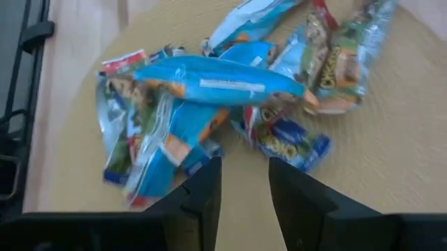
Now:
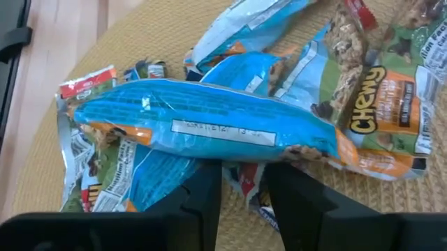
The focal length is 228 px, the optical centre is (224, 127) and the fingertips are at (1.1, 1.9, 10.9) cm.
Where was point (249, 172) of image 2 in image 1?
[249, 115]
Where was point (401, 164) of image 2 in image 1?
[348, 102]
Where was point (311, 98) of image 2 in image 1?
[294, 70]
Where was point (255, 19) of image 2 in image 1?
[256, 16]
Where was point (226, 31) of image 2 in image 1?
[234, 24]
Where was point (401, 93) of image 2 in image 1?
[349, 62]
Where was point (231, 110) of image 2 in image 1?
[240, 74]
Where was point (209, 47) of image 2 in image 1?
[222, 36]
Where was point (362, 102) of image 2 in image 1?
[327, 69]
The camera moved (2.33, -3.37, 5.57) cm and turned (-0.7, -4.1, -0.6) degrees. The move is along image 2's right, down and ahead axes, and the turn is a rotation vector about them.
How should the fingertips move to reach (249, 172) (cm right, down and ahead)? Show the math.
Match in image 1: (249, 115)
Lens distortion: small
With the camera's turn undone = (249, 115) rotated by (0.7, 4.1, 0.6) degrees = (266, 112)
Shift in y = 112 - 172 = -60 px
Pixels from centre = 112 - 127 = -15 px
Depth = (focal length · move down - pixels from centre · move ahead) / shift = (228 · (-3.37) - (-15) · 5.57) / (-60) = (-768.36 - (-83.55)) / (-60) = -684.81 / (-60) = 11.4 cm
Right of the camera = (x - centre x) · depth / focal length = (249 - 224) · 11.4 / 228 = 1.2 cm
Down from the camera = (y - centre y) · depth / focal length = (172 - 127) · 11.4 / 228 = 2.2 cm
Offset = (right, down, depth) - fingertips = (1.2, 2.2, 11.4) - (1.1, 1.9, 10.9) = (0.1, 0.3, 0.5) cm
Between the fingers? yes
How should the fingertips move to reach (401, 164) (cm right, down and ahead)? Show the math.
Match in image 1: (348, 102)
Lens distortion: small
With the camera's turn undone = (348, 102) rotated by (0.7, 4.1, 0.6) degrees = (371, 99)
Shift in y = 99 - 164 = -65 px
Pixels from centre = 99 - 127 = -28 px
Depth = (focal length · move down - pixels from centre · move ahead) / shift = (228 · (-3.37) - (-28) · 5.57) / (-65) = (-768.36 - (-155.96)) / (-65) = -612.4 / (-65) = 9.4 cm
Right of the camera = (x - centre x) · depth / focal length = (401 - 224) · 9.4 / 228 = 7.3 cm
Down from the camera = (y - centre y) · depth / focal length = (164 - 127) · 9.4 / 228 = 1.5 cm
Offset = (right, down, depth) - fingertips = (7.3, 1.5, 9.4) - (1.1, 1.9, 10.9) = (6.2, -0.4, -1.5) cm
Between the fingers? no
